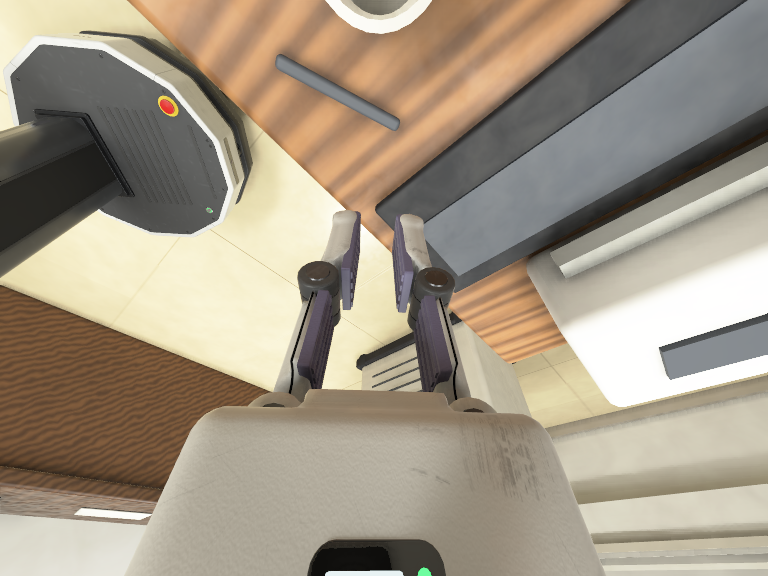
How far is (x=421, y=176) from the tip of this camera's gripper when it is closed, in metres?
0.26

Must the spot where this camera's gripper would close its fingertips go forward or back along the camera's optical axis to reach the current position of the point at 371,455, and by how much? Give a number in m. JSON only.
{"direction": "back", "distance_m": 0.086}

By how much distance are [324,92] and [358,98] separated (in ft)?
0.12

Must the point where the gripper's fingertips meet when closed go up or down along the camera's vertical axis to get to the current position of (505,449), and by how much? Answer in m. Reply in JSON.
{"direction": "down", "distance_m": 0.048}

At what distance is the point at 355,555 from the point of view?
40 millimetres

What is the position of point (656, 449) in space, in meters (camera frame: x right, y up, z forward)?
(2.467, -1.462, 2.539)

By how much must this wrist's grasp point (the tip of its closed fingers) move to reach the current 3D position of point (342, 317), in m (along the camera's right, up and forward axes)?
(-0.257, -0.203, 1.626)

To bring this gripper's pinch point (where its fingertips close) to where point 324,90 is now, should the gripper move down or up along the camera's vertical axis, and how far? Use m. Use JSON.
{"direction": "up", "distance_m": 0.190}

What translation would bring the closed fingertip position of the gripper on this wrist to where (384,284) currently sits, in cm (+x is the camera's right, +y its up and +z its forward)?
(0.6, 0.1, 142.8)

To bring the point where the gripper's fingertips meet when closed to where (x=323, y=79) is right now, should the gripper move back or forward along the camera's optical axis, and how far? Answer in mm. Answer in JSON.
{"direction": "forward", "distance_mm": 156}

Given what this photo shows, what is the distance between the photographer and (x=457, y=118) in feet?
1.07

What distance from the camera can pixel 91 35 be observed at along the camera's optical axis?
71.1 centimetres

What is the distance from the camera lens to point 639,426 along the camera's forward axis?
8.831 ft

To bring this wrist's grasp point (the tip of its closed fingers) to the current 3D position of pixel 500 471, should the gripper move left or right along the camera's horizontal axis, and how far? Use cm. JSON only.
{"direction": "right", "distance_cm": 2.4}

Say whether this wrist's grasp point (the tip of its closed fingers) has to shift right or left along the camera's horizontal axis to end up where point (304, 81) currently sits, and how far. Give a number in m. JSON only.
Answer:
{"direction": "left", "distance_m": 0.079}

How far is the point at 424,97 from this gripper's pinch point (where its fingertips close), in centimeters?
26.6

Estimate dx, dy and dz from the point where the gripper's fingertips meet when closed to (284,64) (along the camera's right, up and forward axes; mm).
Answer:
(-96, 206, 146)

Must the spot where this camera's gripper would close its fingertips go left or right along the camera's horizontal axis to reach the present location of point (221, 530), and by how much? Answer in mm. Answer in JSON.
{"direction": "left", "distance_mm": 20}

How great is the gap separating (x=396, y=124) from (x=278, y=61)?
5.19 inches
